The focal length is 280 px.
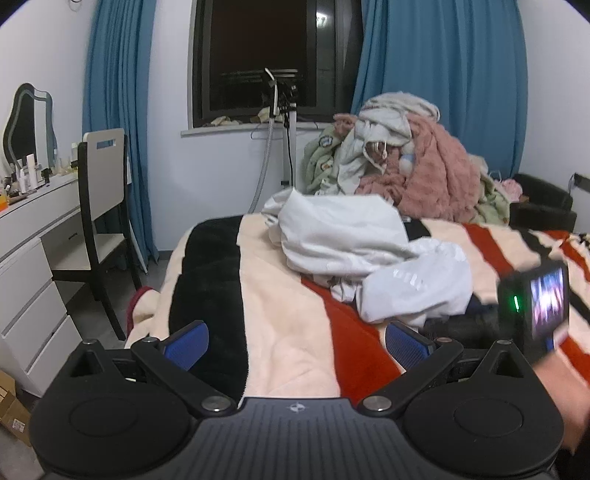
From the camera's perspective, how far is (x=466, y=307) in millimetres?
346

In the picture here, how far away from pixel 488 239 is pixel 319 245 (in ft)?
1.574

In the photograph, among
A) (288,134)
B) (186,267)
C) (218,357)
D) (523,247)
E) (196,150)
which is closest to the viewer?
(218,357)

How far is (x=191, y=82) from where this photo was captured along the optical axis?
131.6 centimetres

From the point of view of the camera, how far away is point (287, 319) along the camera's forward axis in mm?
330

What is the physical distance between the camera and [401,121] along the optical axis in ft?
3.517

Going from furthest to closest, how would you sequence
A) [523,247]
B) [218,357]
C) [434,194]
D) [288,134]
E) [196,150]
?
[196,150], [288,134], [434,194], [523,247], [218,357]

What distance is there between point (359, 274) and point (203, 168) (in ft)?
4.789

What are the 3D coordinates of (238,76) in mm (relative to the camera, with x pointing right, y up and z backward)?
(-359, 1127, -1416)

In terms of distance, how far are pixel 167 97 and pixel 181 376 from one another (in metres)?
1.774

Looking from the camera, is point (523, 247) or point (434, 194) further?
point (434, 194)

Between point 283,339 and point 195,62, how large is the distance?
1732 millimetres

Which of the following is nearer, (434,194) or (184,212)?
(434,194)

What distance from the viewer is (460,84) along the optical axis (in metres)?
1.292

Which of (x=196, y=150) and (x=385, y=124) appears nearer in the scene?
(x=385, y=124)

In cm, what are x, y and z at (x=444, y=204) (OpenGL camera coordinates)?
(63.9, 23.2, -105.4)

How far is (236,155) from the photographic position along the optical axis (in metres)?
1.529

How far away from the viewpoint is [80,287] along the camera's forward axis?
4.580 feet

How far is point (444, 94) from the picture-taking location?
4.445 ft

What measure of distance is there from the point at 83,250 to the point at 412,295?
132.6cm

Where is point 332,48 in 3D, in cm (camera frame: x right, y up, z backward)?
(22.9, 134.0, -137.3)

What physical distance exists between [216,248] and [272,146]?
1.095m

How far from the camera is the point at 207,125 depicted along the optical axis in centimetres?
148.2
